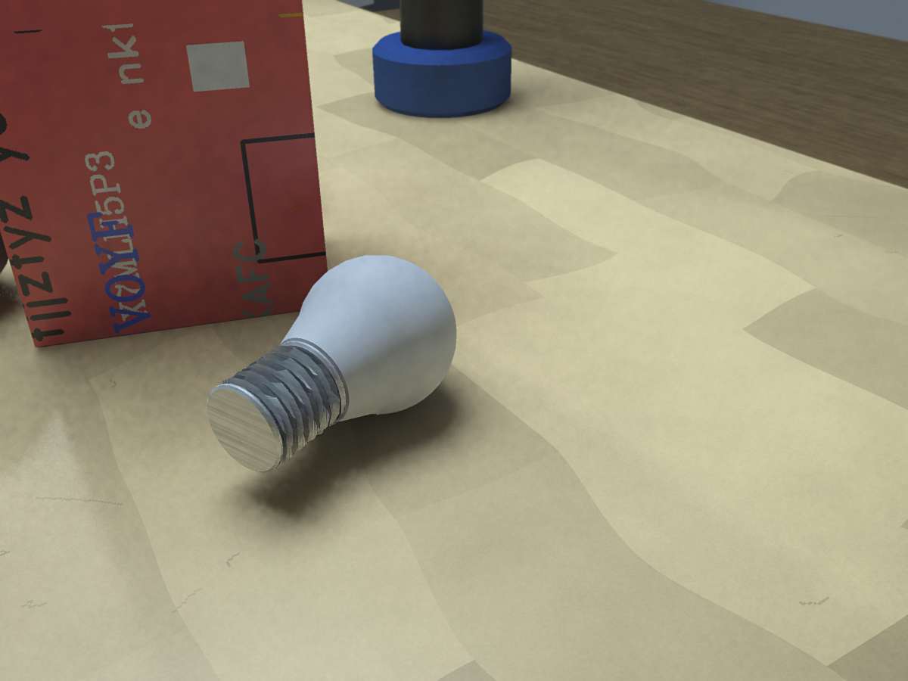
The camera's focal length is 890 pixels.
Question: I'd like the distance from the camera to the bulb near column 339, row 361. In centimeters, please. Just the number.
Answer: 22.9

Question: How much distance separates the camera from pixel column 595, row 250 (centimeters)? Just the number.
Answer: 35.9

Question: So how far away from us is pixel column 35, row 237 in this picture (centimeters)? Just the number.
Answer: 28.0

Question: In this picture, how far from the camera is pixel column 157, row 32 (centimeters)? Just the number.
Answer: 25.9

Question: depth from camera for pixel column 515, row 302
In centimeters, please. Just the number.
Answer: 32.2

Question: in the picture how much farther away pixel column 491, row 361 is than pixel column 504, row 558
In centimeters, please. Just the number.
Answer: 7.5

Question: Pixel column 293, row 387 — depth (centimeters)? Just the number.
Answer: 22.1

Question: Give an estimate of the distance between the bulb near column 339, row 361 and pixel column 35, row 237. In centimeters, please. Just the number.
Answer: 12.0

